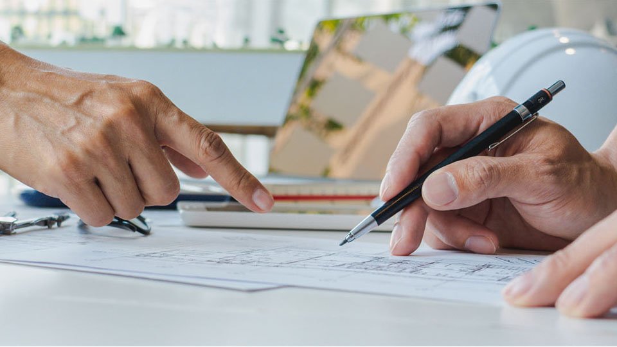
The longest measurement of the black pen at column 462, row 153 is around 14.0 centimeters.
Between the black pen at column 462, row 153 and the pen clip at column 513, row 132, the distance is 2.9 centimeters.
